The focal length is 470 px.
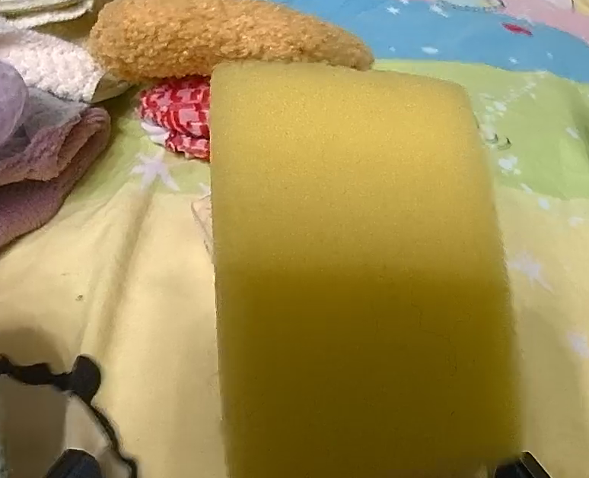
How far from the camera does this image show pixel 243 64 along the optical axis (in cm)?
9.8

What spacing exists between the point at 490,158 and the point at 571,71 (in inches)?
6.38

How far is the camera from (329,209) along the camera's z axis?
0.09 meters

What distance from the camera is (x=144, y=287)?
14.3cm

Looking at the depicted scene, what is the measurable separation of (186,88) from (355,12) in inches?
7.60

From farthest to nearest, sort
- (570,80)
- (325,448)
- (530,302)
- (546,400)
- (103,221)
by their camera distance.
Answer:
(570,80)
(103,221)
(530,302)
(546,400)
(325,448)

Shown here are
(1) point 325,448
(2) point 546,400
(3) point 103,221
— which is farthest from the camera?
(3) point 103,221

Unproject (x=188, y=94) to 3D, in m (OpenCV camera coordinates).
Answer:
(-0.041, -0.057, 0.174)

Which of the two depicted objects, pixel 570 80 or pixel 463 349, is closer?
pixel 463 349

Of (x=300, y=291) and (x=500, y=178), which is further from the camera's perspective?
(x=500, y=178)

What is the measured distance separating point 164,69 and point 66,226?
0.07 metres

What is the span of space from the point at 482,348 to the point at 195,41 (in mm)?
127

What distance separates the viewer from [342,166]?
9.1 centimetres

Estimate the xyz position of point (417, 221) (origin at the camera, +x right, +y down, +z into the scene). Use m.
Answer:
(0.024, -0.004, 0.090)

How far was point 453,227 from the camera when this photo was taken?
9.2 cm

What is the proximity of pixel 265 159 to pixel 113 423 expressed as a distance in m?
0.08

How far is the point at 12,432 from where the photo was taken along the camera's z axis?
10.8cm

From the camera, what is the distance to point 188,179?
0.594ft

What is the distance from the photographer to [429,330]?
0.278ft

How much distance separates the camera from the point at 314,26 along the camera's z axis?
0.509ft

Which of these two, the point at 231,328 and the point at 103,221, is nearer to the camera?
the point at 231,328

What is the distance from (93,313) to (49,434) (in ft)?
0.13

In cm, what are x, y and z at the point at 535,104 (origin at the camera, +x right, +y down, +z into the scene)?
(13.1, -7.9, 22.9)
